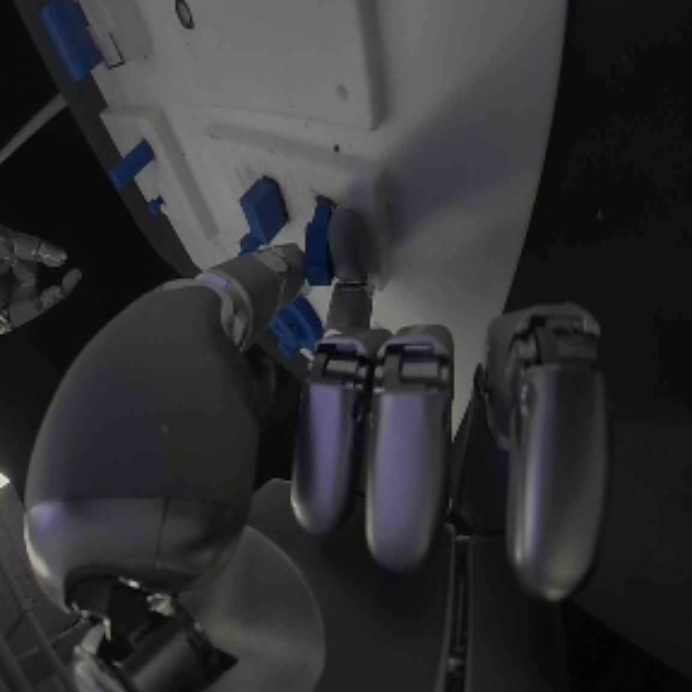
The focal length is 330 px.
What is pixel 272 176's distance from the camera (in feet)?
0.473

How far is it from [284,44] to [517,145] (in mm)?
76

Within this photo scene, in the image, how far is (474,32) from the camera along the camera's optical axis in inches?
2.47

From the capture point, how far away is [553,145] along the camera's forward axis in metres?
0.071

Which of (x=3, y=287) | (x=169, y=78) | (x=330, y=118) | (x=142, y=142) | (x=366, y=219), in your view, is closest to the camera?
(x=330, y=118)

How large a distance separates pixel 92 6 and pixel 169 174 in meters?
0.124

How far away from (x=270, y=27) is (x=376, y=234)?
0.072 meters

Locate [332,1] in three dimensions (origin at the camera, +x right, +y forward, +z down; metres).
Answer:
(0.000, 0.068, -0.073)

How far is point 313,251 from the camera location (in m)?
0.128

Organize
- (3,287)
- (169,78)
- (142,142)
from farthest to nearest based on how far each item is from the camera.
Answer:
(3,287) → (142,142) → (169,78)

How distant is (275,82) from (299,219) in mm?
62

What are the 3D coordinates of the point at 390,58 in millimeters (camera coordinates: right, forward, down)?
(16, 80, -66)

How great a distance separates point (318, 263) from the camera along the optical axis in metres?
0.129

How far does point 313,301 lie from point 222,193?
0.093 m

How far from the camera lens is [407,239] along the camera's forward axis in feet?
0.424

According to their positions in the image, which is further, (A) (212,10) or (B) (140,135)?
(B) (140,135)

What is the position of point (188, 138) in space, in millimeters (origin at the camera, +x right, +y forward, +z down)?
(-107, 190, -116)

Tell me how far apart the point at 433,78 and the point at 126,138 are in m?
0.296

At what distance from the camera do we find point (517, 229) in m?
0.094

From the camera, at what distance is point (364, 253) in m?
0.127

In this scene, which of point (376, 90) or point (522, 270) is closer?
point (376, 90)

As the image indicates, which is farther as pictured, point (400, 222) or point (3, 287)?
point (3, 287)

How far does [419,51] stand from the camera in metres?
0.075
